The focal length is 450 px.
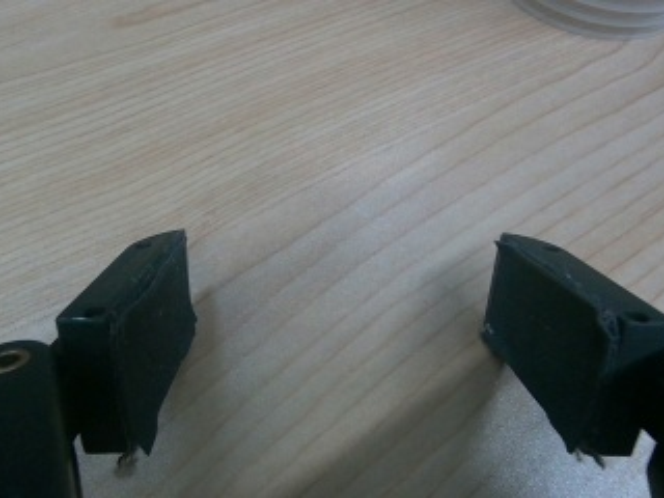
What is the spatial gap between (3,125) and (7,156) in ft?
0.042

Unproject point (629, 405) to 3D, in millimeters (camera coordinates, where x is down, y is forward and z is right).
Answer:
(22, 67, 42)

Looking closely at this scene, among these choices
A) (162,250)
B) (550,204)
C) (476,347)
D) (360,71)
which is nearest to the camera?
(162,250)

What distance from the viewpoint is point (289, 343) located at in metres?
0.101

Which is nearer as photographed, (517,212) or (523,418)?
(523,418)

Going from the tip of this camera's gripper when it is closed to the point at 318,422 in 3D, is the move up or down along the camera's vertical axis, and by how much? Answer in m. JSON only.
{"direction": "down", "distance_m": 0.028}

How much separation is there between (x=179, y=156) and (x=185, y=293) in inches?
2.14

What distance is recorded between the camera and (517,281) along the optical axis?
0.084 meters

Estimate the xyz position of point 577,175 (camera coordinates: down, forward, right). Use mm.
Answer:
(-20, 130, 68)

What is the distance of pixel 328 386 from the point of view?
9.7 cm

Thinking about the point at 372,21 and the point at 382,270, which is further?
the point at 372,21

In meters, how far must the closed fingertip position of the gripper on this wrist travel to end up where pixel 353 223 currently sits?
0.015

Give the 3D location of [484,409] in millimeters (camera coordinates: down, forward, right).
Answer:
(34, 98, 32)

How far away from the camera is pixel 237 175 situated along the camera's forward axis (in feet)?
0.400

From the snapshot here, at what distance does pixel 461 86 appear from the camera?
0.144 meters

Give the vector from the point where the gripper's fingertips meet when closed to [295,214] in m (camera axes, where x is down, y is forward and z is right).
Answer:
(-0.017, 0.003, -0.011)

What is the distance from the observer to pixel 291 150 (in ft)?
0.418

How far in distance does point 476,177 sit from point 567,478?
0.243 feet

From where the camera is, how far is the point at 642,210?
125 millimetres

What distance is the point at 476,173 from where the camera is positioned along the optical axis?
12.8 cm

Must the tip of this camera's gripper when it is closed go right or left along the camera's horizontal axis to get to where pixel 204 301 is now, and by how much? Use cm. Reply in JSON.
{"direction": "left", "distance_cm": 3.1}

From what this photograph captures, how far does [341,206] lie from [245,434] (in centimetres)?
6.0

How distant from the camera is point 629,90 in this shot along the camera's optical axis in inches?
5.79

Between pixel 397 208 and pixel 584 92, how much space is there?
0.077 meters

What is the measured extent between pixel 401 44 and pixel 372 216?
0.228 feet

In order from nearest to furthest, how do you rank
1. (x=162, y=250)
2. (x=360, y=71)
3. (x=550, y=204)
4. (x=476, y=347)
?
(x=162, y=250) < (x=476, y=347) < (x=550, y=204) < (x=360, y=71)
